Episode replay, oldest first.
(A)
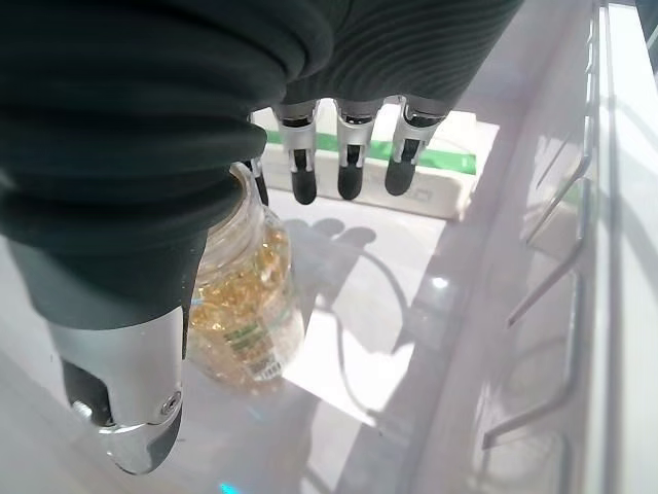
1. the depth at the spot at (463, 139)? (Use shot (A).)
0.246 m
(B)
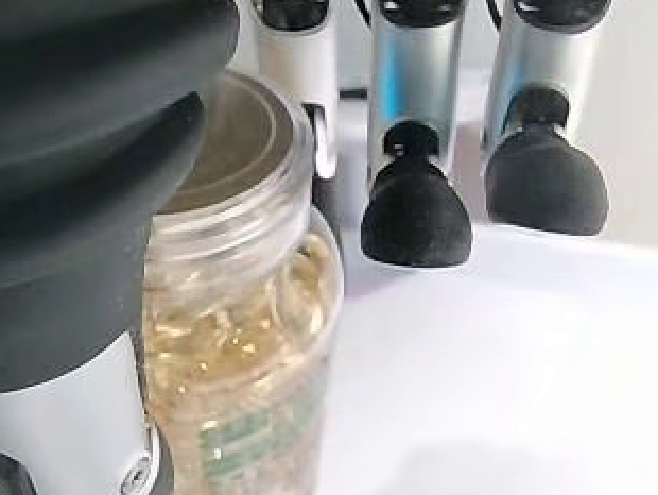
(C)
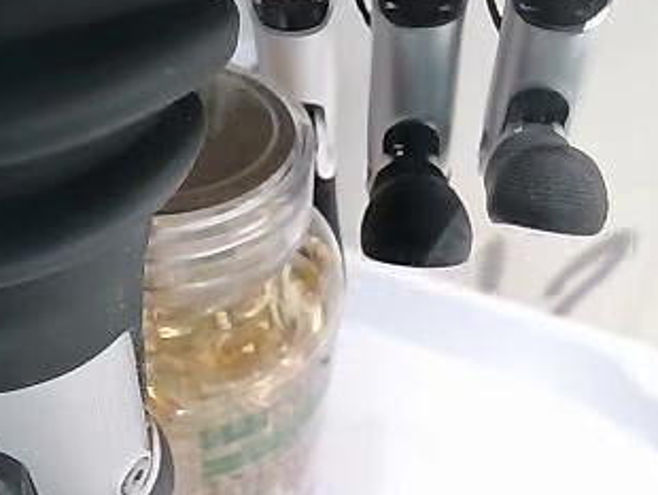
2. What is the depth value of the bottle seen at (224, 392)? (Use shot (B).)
0.147 m
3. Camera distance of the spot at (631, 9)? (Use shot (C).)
0.575 m
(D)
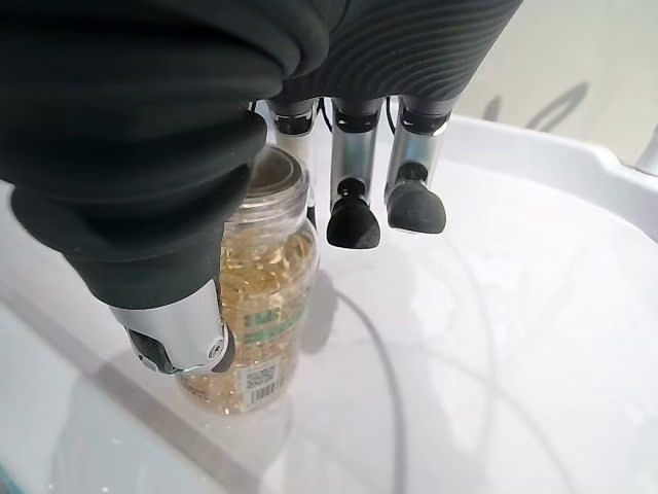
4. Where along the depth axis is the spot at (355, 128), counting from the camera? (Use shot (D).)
0.130 m
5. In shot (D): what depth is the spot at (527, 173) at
0.370 m
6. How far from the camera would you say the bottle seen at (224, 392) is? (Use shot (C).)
0.145 m
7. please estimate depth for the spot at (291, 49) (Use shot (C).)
0.147 m
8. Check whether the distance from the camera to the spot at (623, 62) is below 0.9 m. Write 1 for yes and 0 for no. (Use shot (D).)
1
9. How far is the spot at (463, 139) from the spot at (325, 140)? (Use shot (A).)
0.109 m
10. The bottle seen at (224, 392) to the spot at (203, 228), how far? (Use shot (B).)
0.042 m
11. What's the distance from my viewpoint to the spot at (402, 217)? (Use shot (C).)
0.148 m
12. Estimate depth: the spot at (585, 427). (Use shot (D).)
0.140 m
